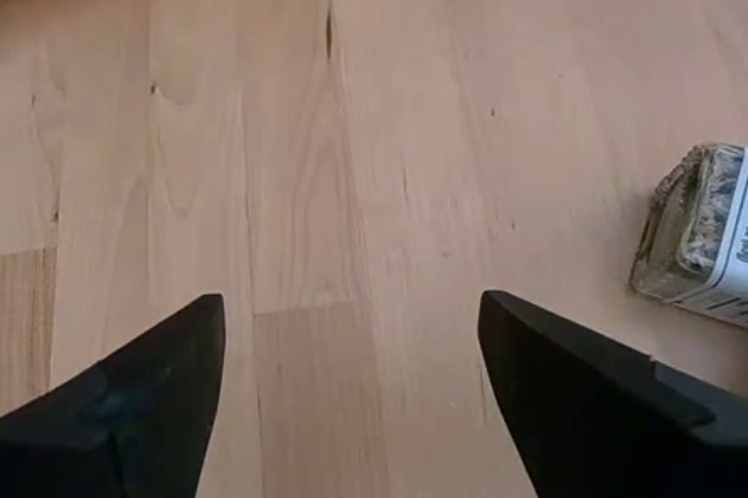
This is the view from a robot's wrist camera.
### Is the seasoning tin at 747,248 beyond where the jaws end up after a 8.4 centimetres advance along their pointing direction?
No.

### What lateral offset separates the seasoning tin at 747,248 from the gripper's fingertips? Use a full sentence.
The horizontal offset in the image from the tool tip to the seasoning tin at 747,248 is 11 centimetres to the right.

